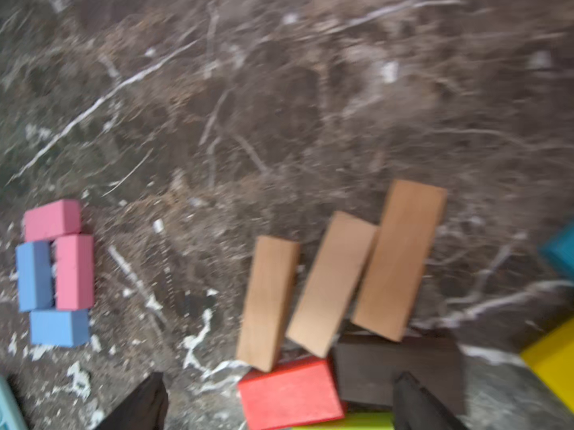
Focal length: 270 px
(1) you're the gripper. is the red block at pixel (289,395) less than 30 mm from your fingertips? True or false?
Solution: False
